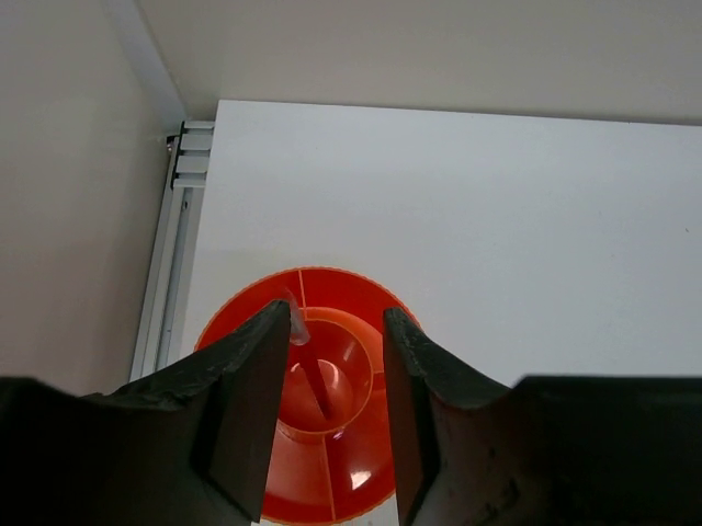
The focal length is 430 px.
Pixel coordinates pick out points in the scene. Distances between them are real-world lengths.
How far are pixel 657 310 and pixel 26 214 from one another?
504 mm

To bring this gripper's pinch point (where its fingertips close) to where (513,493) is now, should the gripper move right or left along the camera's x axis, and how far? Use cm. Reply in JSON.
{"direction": "right", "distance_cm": 2.2}

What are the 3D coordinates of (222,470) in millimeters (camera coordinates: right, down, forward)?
(-23, 37, 78)

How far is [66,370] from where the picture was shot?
29.0cm

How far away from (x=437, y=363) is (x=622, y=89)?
1.627ft

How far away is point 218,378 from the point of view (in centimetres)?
8.3

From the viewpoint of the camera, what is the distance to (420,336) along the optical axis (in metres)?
0.112

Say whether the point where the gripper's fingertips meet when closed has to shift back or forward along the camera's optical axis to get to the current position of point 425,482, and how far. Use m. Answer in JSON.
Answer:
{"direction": "back", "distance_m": 0.081}

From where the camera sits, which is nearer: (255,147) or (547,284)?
(547,284)

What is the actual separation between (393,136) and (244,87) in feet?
0.540

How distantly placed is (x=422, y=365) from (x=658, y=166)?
0.521 meters

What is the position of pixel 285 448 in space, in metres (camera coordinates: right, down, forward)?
(-0.041, 0.113, 0.267)

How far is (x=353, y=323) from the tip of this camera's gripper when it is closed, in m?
0.179

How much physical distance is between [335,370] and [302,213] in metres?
0.173

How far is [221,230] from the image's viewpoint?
1.295ft

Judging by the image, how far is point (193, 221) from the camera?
41.7 cm

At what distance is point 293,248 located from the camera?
39.3 centimetres

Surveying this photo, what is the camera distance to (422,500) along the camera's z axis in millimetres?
74

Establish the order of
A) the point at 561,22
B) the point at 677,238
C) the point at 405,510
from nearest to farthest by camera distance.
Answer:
the point at 405,510
the point at 561,22
the point at 677,238

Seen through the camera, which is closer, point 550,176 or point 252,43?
point 252,43

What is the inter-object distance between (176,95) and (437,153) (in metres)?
0.282

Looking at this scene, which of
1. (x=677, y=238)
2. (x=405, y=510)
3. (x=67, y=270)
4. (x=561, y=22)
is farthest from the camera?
(x=677, y=238)

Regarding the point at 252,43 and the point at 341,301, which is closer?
the point at 341,301

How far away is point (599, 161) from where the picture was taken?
470mm

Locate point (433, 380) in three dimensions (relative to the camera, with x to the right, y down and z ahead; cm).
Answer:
(1.6, 2.2, 8.2)

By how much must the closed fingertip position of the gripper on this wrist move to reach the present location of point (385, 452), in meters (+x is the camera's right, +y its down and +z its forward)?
(0.027, 0.097, 0.114)

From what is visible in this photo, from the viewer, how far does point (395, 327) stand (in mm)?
120
